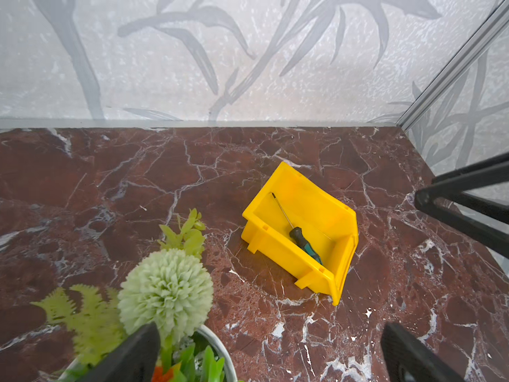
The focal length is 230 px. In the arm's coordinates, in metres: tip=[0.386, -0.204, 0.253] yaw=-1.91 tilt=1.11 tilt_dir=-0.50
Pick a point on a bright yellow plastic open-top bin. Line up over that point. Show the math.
Bright yellow plastic open-top bin: pixel (325, 219)
Where the gripper would land: (224, 357)
Gap right in the image ≈ 0.162 m
Gap up in the image ≈ 0.197 m
Image right, in the arm's axes = (cos(yaw), sin(yaw)) = (cos(-1.91), sin(-1.91)) = (-0.333, -0.943)
Image up, in the arm's axes = (-sin(yaw), cos(yaw)) = (0.943, -0.333)
Move = gap right · image right + gap up · image up = 0.162 · (-0.333, -0.943) + 0.197 · (0.943, -0.333) = (0.132, -0.218) m
Target = tip + move = (0.386, -0.204) + (0.132, -0.218) = (0.518, -0.422) m
Distance to move = √(0.132² + (-0.218)²) = 0.255 m
Lined up before the move (within 0.02 m)? 0.255 ≥ 0.02, so no
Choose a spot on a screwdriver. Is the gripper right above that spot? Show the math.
Screwdriver: pixel (295, 233)
Where the gripper would land: (224, 357)
Gap right in the image ≈ 0.112 m
Gap up in the image ≈ 0.172 m
Image right, in the arm's axes = (cos(yaw), sin(yaw)) = (cos(-1.91), sin(-1.91)) = (-0.333, -0.943)
Image up, in the arm's axes = (-sin(yaw), cos(yaw)) = (0.943, -0.333)
Move = gap right · image right + gap up · image up = 0.112 · (-0.333, -0.943) + 0.172 · (0.943, -0.333) = (0.125, -0.163) m
Target = tip + move = (0.386, -0.204) + (0.125, -0.163) = (0.511, -0.367) m
Distance to move = √(0.125² + (-0.163)²) = 0.205 m
Lined up (within 0.02 m)? 0.205 ≥ 0.02, so no
